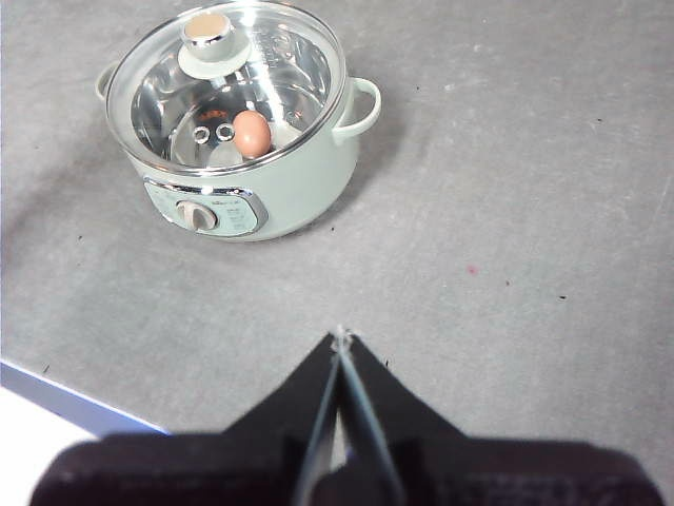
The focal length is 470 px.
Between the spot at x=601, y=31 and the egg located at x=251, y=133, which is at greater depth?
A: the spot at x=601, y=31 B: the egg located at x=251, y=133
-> A
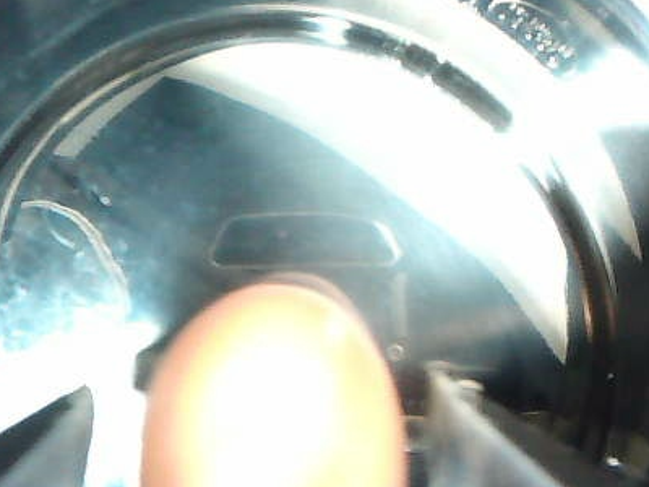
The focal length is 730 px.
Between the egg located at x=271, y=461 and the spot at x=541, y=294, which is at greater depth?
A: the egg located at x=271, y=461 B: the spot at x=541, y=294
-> B
